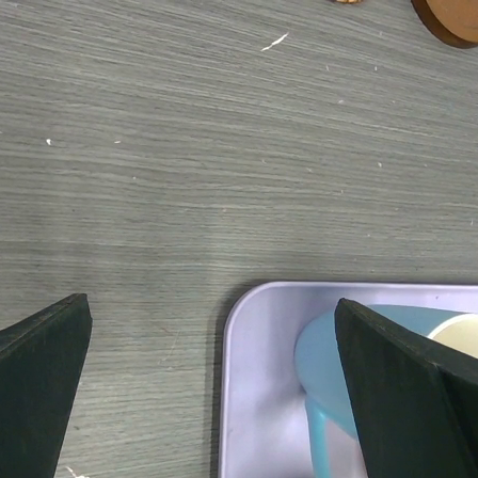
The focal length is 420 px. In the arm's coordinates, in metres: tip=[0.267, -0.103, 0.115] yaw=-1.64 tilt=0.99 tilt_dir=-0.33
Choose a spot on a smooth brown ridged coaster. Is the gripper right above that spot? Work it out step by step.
Smooth brown ridged coaster: at (465, 24)
Going straight down, the gripper lands at: (149, 296)
Error right in the image ≈ 0.241 m
Error up in the image ≈ 0.213 m
Image right, in the arm's axes = (cos(yaw), sin(yaw)) = (cos(-1.64), sin(-1.64)) = (-0.069, -0.998)
Image up, in the arm's axes = (-sin(yaw), cos(yaw)) = (0.998, -0.069)
Move = error right * image right + error up * image up = 0.241 * (-0.069, -0.998) + 0.213 * (0.998, -0.069) = (0.196, -0.255) m
New position = tip + move = (0.267, -0.103) + (0.196, -0.255) = (0.463, -0.358) m
Distance to move = sqrt(0.196^2 + (-0.255)^2) = 0.322 m
Lined up (within 0.02 m)? 0.322 >= 0.02, so no
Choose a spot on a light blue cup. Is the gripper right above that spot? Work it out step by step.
Light blue cup: at (318, 362)
Going straight down, the gripper lands at: (149, 296)
Error right in the image ≈ 0.093 m
Error up in the image ≈ -0.038 m
Image right, in the arm's axes = (cos(yaw), sin(yaw)) = (cos(-1.64), sin(-1.64)) = (-0.069, -0.998)
Image up, in the arm's axes = (-sin(yaw), cos(yaw)) = (0.998, -0.069)
Move = error right * image right + error up * image up = 0.093 * (-0.069, -0.998) + (-0.038) * (0.998, -0.069) = (-0.044, -0.090) m
New position = tip + move = (0.267, -0.103) + (-0.044, -0.090) = (0.223, -0.193) m
Distance to move = sqrt((-0.044)^2 + (-0.090)^2) = 0.100 m
Lined up (within 0.02 m)? 0.100 >= 0.02, so no
